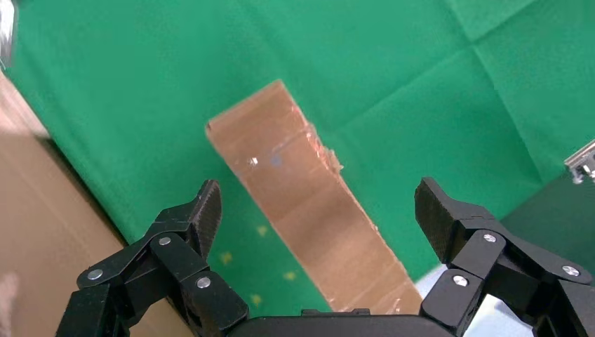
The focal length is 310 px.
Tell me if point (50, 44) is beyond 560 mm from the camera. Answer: no
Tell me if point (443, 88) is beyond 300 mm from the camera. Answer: yes
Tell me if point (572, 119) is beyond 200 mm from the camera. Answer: yes
